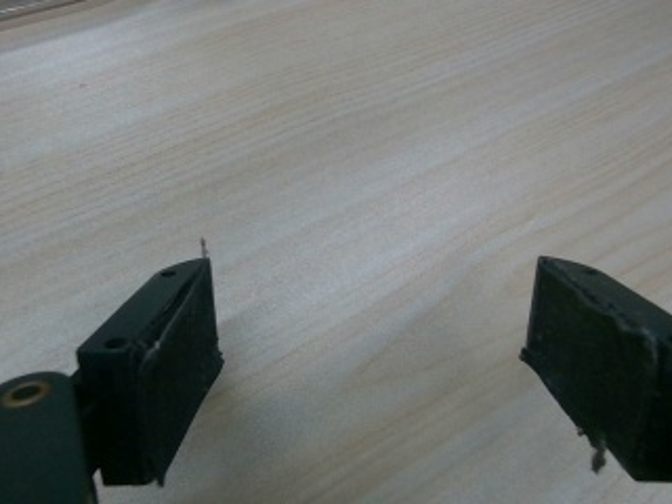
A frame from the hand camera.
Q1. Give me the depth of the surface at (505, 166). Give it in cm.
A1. 14.4 centimetres

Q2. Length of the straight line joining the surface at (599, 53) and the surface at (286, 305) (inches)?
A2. 6.0 inches

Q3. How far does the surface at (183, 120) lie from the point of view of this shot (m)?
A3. 0.138 metres

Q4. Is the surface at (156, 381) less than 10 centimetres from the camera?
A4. yes

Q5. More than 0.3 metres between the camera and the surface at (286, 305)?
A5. no

